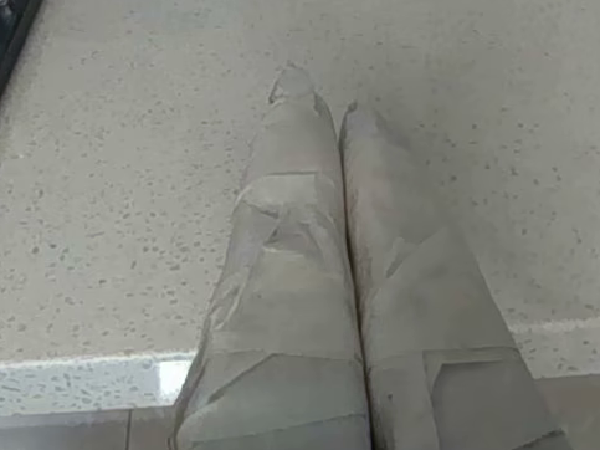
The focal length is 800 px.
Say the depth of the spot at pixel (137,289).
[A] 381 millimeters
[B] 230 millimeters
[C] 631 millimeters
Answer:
[A]
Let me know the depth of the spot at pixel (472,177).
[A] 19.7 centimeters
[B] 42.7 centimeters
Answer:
[B]
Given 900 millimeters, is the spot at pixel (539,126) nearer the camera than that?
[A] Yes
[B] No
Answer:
[A]
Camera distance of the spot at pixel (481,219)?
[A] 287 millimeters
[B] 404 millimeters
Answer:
[B]
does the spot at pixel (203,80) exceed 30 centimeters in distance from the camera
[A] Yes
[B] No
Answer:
[A]
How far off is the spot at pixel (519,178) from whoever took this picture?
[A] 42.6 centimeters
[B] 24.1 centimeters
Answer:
[A]
